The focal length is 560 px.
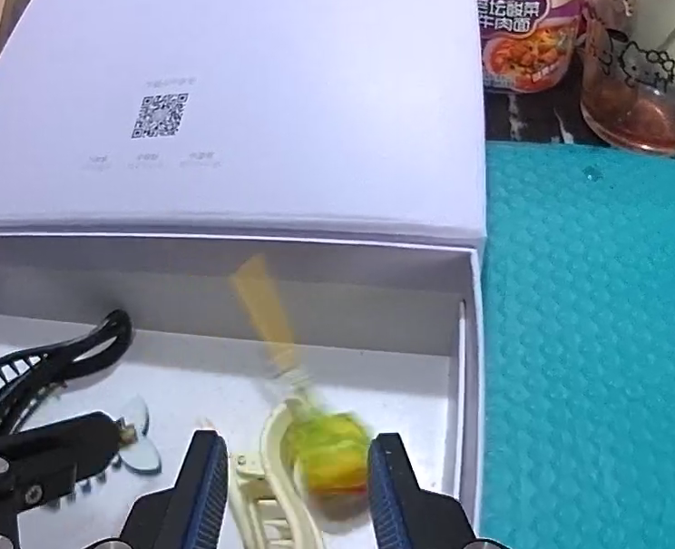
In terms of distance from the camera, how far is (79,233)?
0.18 meters

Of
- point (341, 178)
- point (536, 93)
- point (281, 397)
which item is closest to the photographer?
point (341, 178)

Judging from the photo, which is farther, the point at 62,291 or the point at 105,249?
the point at 62,291

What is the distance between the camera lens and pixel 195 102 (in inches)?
7.36

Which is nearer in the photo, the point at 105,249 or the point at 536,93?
the point at 105,249

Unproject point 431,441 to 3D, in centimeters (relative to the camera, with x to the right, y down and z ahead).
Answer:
(3.1, 5.4, 17.5)

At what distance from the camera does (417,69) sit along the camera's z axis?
178 millimetres

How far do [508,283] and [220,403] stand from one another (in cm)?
11.8

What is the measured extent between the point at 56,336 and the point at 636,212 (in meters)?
0.26

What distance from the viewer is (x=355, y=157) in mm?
169

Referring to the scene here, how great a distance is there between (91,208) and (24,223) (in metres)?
0.03

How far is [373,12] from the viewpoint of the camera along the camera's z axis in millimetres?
191

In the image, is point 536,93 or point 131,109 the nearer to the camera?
point 131,109

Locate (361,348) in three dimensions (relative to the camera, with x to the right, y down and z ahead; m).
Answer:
(0.009, 0.026, 0.199)

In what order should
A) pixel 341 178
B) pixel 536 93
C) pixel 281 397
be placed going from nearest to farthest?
pixel 341 178, pixel 281 397, pixel 536 93

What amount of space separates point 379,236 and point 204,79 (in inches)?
3.53

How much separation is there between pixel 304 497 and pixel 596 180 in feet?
0.61

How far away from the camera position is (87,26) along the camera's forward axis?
218mm

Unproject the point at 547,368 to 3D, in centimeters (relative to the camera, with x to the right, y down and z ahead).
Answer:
(7.5, 3.3, 18.6)

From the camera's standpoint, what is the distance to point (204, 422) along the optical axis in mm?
187

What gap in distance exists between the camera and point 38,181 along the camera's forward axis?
0.19 meters

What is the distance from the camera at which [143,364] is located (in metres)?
0.20

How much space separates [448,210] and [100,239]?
0.11 m
